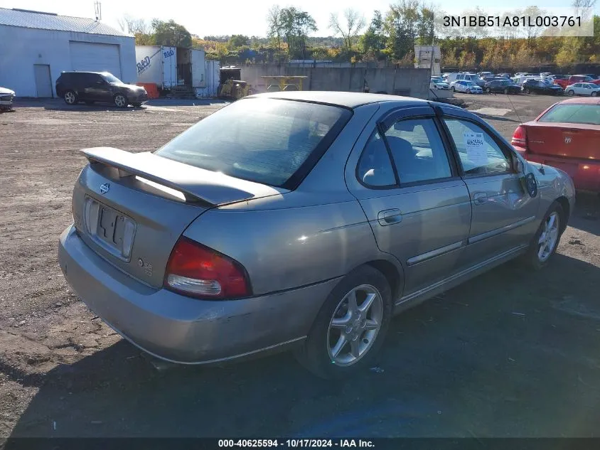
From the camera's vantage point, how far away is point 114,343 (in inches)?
130

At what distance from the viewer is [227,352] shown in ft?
7.93

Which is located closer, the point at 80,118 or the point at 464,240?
the point at 464,240

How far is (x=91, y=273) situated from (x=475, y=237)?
2709 millimetres

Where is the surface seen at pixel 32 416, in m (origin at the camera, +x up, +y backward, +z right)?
(-1.00, -2.58, -1.39)

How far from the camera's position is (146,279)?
250 cm

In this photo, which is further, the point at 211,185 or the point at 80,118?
the point at 80,118

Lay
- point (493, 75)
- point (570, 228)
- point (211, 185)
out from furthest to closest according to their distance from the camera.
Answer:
point (493, 75), point (570, 228), point (211, 185)

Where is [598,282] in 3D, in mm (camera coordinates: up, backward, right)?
(-552, -4744, 2867)

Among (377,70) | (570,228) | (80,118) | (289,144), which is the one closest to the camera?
(289,144)

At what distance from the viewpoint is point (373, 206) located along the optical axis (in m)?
2.89

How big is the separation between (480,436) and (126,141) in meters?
11.7

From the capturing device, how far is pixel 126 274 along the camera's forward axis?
8.62 feet

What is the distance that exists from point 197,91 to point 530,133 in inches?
1292

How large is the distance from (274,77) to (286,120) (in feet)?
90.7

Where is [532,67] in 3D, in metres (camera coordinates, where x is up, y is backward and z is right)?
(25.10, -78.65, 36.92)

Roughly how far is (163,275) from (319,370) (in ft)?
3.63

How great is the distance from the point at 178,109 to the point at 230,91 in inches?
457

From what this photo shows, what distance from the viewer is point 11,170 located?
8.51 metres

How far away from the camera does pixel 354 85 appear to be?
29690 millimetres

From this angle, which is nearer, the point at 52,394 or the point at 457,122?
the point at 52,394

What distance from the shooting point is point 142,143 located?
12185 mm

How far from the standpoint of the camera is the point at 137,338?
2.47 meters
